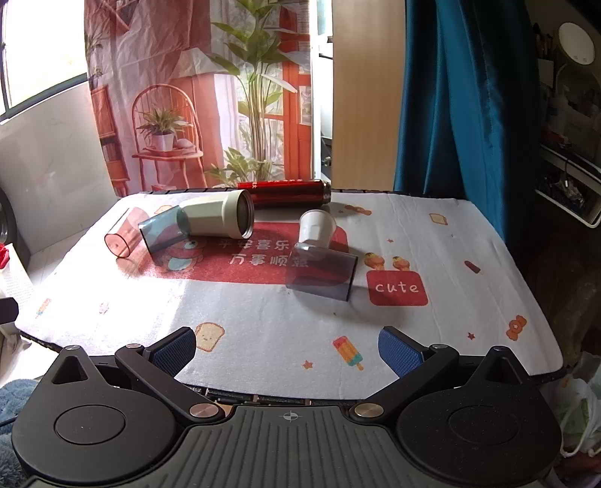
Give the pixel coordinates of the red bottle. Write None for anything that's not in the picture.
<289, 191>
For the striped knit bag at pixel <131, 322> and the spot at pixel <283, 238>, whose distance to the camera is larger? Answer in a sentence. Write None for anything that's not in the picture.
None
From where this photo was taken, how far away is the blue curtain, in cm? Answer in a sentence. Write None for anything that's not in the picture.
In camera coordinates, the blue curtain has a depth of 44.0cm.
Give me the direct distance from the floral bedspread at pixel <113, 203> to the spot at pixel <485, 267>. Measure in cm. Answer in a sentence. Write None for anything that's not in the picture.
None
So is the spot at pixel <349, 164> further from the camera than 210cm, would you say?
no
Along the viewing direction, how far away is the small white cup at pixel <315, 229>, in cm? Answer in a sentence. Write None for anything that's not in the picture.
The depth of the small white cup at pixel <315, 229> is 44.7cm.
